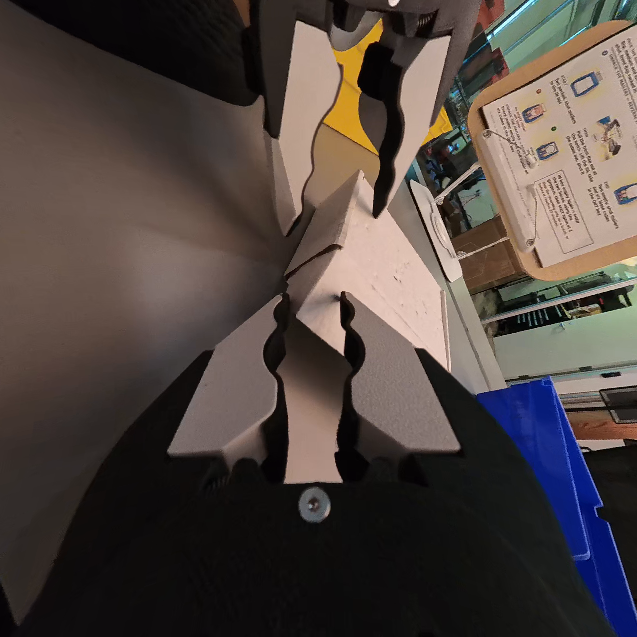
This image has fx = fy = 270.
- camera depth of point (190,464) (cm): 6.1
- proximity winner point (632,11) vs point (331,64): point (331,64)
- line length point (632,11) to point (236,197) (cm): 644.9
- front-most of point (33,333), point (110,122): point (33,333)
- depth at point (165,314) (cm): 12.8
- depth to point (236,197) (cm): 18.5
